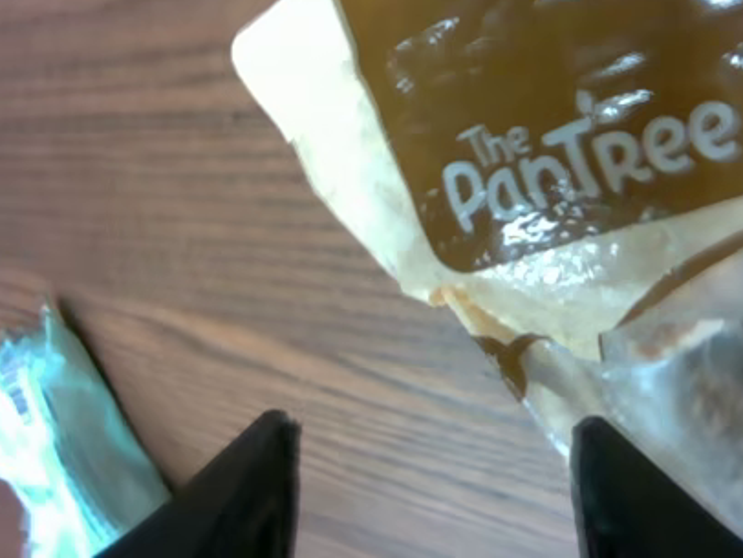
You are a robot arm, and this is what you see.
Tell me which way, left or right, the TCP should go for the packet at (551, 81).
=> Looks like right.
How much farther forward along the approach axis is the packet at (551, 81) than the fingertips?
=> 5.9cm from the fingertips.
